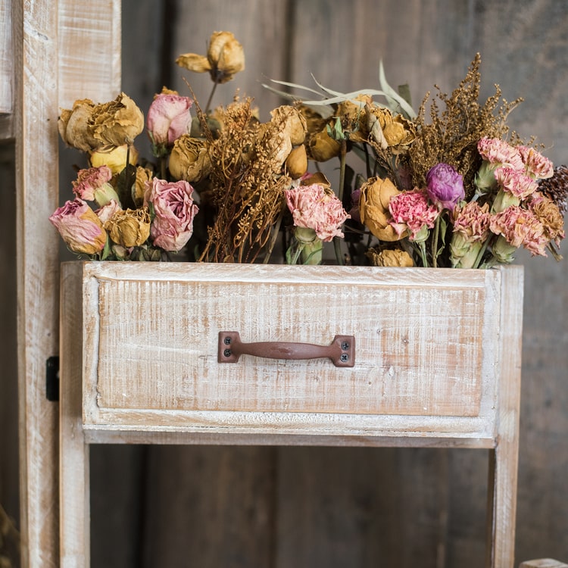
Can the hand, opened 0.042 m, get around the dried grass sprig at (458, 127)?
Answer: no
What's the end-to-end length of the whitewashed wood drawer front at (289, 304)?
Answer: ~0.337 m
